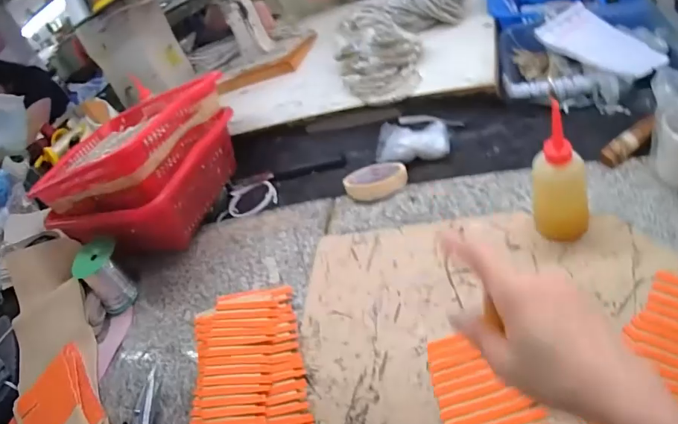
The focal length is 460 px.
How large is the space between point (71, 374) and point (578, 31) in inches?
40.40

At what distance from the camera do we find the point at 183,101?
69.9cm

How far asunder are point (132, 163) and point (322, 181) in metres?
0.315

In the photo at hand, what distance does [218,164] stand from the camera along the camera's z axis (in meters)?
0.796

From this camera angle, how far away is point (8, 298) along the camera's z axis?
29.58 inches

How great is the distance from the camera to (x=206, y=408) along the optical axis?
49.1 cm

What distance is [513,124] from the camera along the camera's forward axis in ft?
2.206

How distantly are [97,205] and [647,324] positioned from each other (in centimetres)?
79.8

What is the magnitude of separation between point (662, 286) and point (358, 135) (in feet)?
1.764

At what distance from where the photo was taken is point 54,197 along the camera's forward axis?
29.18 inches

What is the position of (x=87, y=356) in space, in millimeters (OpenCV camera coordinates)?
(-432, 220, 658)

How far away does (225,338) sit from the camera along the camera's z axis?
53.6 centimetres

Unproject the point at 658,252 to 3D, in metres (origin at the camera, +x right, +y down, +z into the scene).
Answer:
(0.348, 0.036, 0.415)

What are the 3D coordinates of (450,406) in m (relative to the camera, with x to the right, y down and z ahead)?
(0.104, 0.186, 0.403)

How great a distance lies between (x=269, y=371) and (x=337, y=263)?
0.169 meters

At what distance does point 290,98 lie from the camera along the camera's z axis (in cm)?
85.5

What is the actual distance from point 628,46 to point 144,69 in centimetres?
108.9

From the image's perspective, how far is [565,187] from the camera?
450 millimetres
